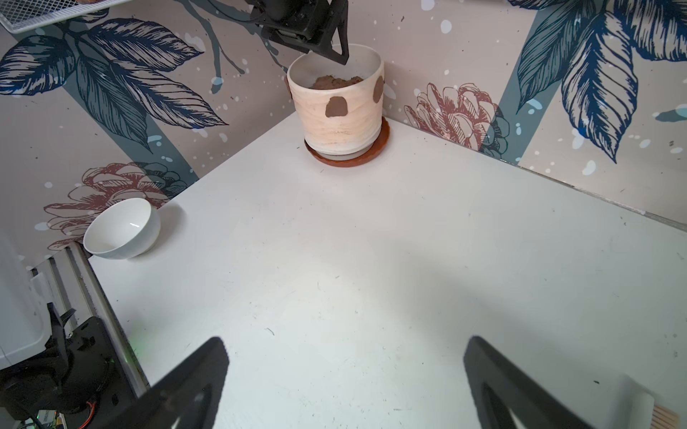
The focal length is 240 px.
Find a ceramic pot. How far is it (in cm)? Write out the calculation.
Position in the image: (340, 115)
Endpoints: (297, 112), (383, 94)
Size in pixels = sqrt((383 - 297)**2 + (112 - 94)**2) = 88 px
Physical size ~ 18.0 cm
Distance from the camera = focal length * physical size / size in pixels = 240 * 18.0 / 88 = 49.1 cm
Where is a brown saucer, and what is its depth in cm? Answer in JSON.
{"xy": [378, 145], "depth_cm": 57.7}
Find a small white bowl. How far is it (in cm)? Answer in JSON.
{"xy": [122, 233], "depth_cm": 48.2}
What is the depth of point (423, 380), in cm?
32.4
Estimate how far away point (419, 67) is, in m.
0.583
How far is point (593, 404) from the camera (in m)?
0.294
